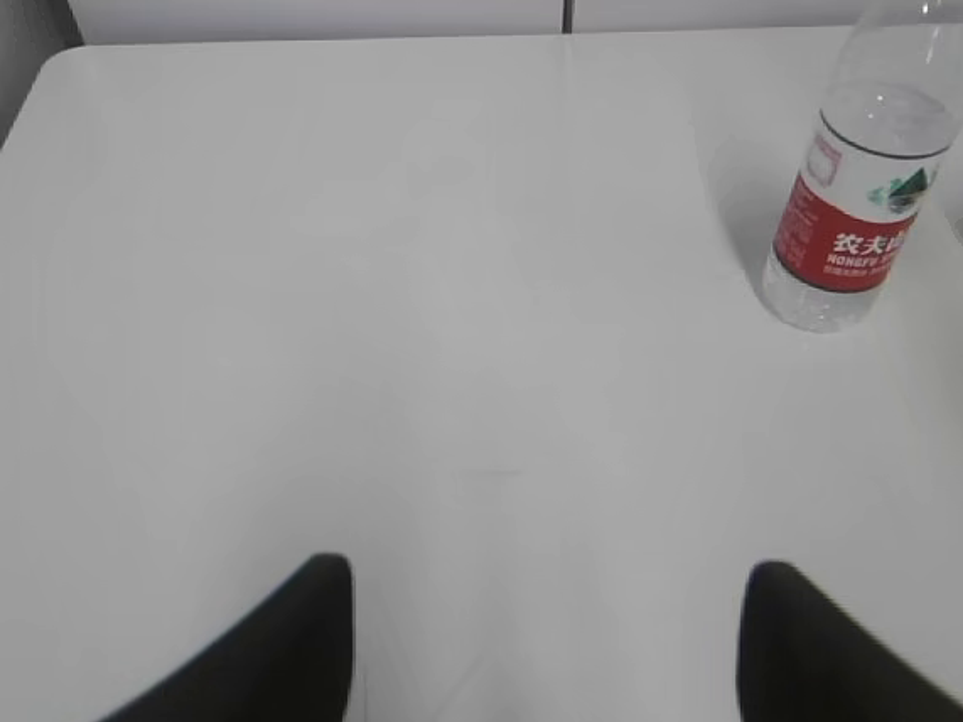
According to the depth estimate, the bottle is 0.402 m from the camera.
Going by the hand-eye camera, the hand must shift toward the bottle up.
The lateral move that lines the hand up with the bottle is 0.148 m to the right.
